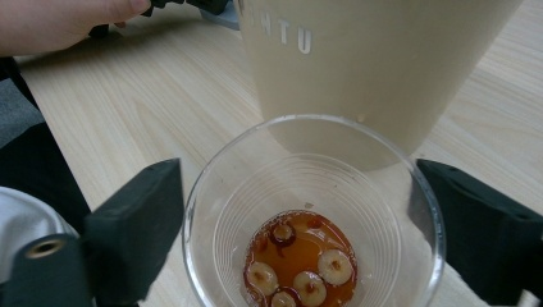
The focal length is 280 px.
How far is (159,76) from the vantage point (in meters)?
0.26

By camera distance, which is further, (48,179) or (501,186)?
(48,179)

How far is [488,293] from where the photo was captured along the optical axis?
6.5 cm

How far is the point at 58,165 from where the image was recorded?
0.757 feet

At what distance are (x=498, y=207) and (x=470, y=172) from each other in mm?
149

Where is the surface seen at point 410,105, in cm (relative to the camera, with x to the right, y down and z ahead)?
(6.9, -2.4, 13.7)

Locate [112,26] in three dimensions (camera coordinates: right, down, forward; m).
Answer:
(-0.181, -0.145, 0.315)

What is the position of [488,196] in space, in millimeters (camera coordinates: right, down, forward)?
(54, 11, 69)

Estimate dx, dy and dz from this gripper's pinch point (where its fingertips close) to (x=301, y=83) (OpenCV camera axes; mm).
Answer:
(7, -42, 29)

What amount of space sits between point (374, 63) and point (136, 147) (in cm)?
18.1

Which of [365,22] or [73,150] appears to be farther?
[73,150]

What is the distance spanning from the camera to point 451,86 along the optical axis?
0.14m

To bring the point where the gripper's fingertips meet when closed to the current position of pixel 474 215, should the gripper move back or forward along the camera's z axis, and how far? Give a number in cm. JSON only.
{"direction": "back", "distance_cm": 4.3}

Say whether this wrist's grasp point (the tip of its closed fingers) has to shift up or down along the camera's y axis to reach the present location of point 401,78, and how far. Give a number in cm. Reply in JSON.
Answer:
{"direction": "up", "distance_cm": 3.9}

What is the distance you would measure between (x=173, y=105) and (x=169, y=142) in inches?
1.58

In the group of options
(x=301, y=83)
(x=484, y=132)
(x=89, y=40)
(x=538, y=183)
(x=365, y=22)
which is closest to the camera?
(x=365, y=22)

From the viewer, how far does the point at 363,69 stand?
0.12m

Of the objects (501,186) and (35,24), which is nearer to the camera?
(501,186)

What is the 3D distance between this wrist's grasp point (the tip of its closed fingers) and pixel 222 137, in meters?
0.12

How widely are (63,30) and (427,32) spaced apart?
27.7cm

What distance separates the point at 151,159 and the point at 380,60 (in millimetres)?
170

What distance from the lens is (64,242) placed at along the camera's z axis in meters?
0.06

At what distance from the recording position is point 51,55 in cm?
28.8

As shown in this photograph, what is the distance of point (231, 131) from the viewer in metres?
0.22

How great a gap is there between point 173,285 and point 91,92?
7.69 inches

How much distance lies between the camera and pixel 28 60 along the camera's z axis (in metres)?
0.28

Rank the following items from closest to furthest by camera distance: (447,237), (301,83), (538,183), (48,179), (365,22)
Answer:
1. (447,237)
2. (365,22)
3. (301,83)
4. (538,183)
5. (48,179)
